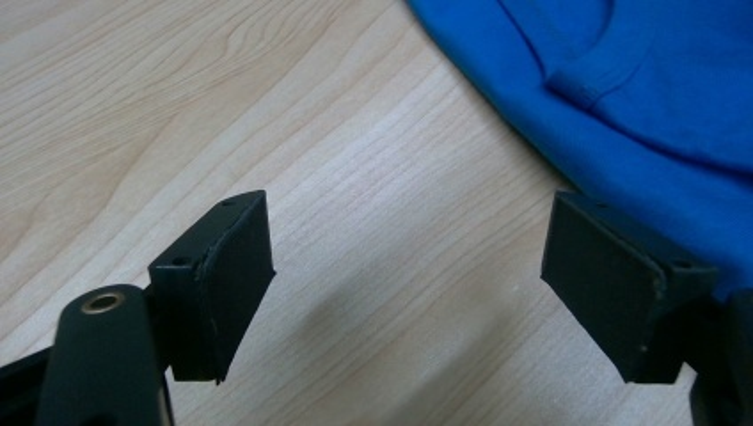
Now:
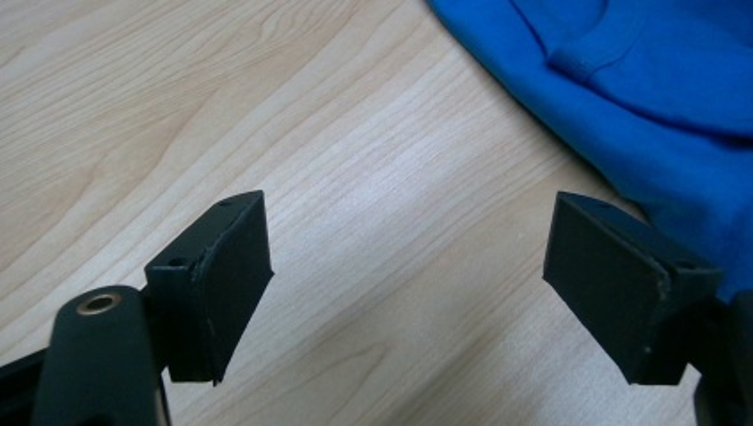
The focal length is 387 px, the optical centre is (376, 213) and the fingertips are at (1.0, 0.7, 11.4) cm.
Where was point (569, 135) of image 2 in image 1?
[571, 171]
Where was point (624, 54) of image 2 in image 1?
[632, 74]
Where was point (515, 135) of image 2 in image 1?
[510, 167]
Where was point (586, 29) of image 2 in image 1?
[589, 45]
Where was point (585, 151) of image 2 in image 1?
[589, 191]
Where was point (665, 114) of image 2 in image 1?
[682, 149]
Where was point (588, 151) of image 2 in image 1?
[593, 192]
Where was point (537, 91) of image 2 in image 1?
[534, 118]
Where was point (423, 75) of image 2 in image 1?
[407, 95]
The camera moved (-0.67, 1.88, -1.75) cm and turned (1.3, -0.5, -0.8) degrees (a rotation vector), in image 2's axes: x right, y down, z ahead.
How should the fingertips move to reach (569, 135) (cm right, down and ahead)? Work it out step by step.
Match in image 1: (571, 171)
Lens distortion: small
Corrected for the turn = (571, 171) rotated by (-1.3, 0.5, 0.8) degrees = (575, 182)
Shift in y = 182 − 135 = 47 px
Pixels from centre = 182 − 213 = -31 px
Depth = (focal length × move down − pixels from centre × move ahead) ÷ shift = (387 × 1.88 − (-31) × (-1.75)) ÷ 47 = (727.56 − 54.25) ÷ 47 = 673.31 ÷ 47 = 14.3 cm
Right of the camera = (x − centre x) × depth ÷ focal length = (569 − 376) × 14.3 ÷ 387 = 7.1 cm
Down from the camera = (y − centre y) × depth ÷ focal length = (135 − 213) × 14.3 ÷ 387 = -2.9 cm
From the fingertips = (right, down, depth) − fingertips = (7.1, -2.9, 14.3) − (1.0, 0.7, 11.4) = (6.1, -3.6, 2.9) cm
Would closing now pinch that exact spot? no
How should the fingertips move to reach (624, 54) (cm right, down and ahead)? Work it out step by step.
Match in image 1: (632, 74)
Lens distortion: small
Corrected for the turn = (632, 74) rotated by (-1.3, 0.5, 0.8) degrees = (637, 87)
Shift in y = 87 − 54 = 33 px
Pixels from centre = 87 − 213 = -126 px
Depth = (focal length × move down − pixels from centre × move ahead) ÷ shift = (387 × 1.88 − (-126) × (-1.75)) ÷ 33 = (727.56 − 220.5) ÷ 33 = 507.06 ÷ 33 = 15.4 cm
Right of the camera ≈ 10.0 cm
Down from the camera ≈ -6.4 cm
From the fingertips = (right, down, depth) − fingertips = (10.0, -6.4, 15.4) − (1.0, 0.7, 11.4) = (9.0, -7.1, 4.0) cm
Would closing now pinch that exact spot? no
